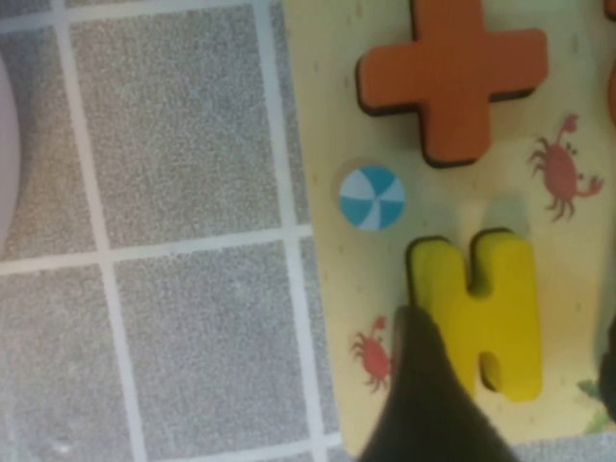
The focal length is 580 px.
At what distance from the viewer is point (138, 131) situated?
119 millimetres

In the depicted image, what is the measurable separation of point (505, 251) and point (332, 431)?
55 millimetres

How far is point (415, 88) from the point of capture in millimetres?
109

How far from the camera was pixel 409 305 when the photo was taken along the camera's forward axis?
0.379 feet

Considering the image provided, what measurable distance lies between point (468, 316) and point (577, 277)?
0.085 ft

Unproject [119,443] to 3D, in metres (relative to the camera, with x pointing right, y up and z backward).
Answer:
(-0.039, -0.045, -0.127)

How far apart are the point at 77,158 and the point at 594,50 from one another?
4.12 inches

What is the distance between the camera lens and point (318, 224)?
0.388 ft

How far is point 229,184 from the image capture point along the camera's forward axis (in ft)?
0.398

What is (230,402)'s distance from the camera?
12.8cm

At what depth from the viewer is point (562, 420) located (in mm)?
124

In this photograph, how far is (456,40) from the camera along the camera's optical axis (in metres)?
0.108

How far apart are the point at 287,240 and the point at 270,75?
3.4 centimetres

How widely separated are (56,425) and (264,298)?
0.052 metres

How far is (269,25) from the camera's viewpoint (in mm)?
118

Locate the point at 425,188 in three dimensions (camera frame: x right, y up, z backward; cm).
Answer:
(2.5, 1.0, -11.7)

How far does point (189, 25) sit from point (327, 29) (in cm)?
2.8

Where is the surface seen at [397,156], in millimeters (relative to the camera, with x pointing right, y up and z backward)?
(19, 16, -116)
